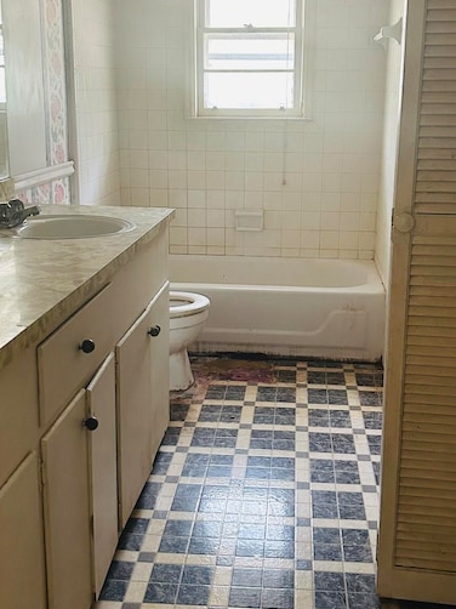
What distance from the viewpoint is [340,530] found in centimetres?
234

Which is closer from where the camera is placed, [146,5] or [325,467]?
[325,467]

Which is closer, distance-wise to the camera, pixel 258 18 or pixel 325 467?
pixel 325 467

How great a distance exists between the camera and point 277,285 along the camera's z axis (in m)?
4.36

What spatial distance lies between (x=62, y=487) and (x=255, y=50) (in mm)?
3248

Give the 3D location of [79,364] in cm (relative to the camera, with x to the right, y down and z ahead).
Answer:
(-34, 13, 171)

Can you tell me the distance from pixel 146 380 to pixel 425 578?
1.02m

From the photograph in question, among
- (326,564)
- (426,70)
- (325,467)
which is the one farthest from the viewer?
(325,467)

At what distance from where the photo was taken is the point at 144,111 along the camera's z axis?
14.1ft

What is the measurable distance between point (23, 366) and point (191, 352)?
2.53 meters

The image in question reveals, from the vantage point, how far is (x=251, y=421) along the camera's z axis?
3.12 metres

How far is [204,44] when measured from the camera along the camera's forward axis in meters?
4.24

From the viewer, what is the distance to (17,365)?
53.0 inches

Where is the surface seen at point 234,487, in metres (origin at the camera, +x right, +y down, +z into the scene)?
(0.02, 0.62, 2.60)

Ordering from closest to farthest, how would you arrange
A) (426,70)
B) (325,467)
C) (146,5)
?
(426,70) < (325,467) < (146,5)

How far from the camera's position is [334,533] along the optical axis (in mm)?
2331

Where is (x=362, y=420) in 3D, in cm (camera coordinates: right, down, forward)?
(56, 48, 314)

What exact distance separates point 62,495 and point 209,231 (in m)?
2.98

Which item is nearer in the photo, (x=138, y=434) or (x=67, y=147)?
(x=138, y=434)

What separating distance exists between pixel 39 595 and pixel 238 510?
105cm

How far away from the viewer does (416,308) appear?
5.93ft

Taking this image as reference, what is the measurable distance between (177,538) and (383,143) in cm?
256

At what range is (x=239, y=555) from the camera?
87.3 inches
